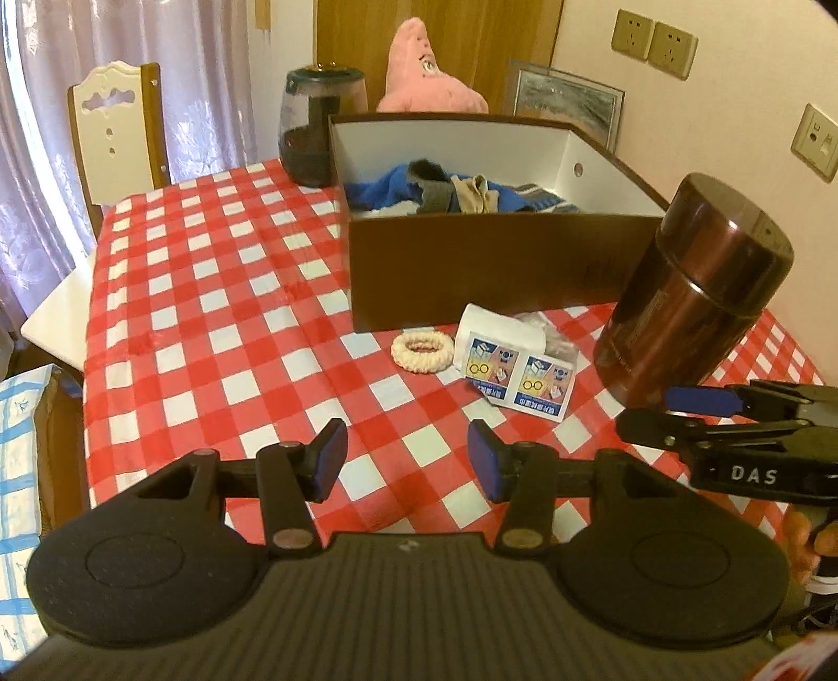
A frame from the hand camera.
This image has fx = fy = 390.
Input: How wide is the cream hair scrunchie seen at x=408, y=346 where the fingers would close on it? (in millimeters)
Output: I'd estimate 37mm.
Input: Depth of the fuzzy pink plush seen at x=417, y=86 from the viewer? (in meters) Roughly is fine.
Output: About 0.48m from the camera.
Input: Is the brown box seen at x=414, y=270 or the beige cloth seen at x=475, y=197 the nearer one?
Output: The brown box, I think.
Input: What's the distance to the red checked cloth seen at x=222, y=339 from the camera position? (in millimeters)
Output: Roughly 323mm.
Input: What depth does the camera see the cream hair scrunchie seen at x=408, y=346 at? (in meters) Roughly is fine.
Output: The cream hair scrunchie seen at x=408, y=346 sits about 0.33m away.
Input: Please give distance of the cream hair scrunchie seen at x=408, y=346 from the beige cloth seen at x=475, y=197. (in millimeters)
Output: That's roughly 217mm.
